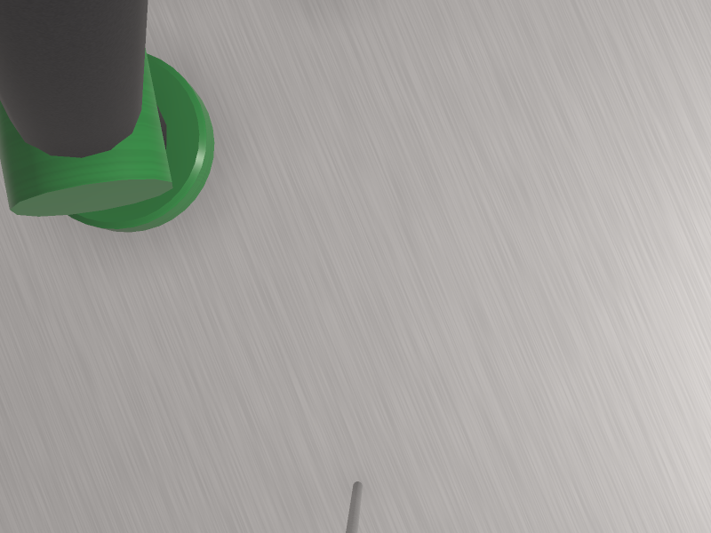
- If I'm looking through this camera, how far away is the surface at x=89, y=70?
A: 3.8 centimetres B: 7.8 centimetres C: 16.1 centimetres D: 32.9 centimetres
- D
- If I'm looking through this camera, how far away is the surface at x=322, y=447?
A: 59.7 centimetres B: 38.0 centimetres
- A
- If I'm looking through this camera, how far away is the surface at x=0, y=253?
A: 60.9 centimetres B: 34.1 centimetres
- A
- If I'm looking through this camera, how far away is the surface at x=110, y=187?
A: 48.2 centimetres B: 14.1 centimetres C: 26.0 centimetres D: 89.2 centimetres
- A
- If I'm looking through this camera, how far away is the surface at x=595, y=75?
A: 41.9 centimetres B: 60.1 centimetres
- B
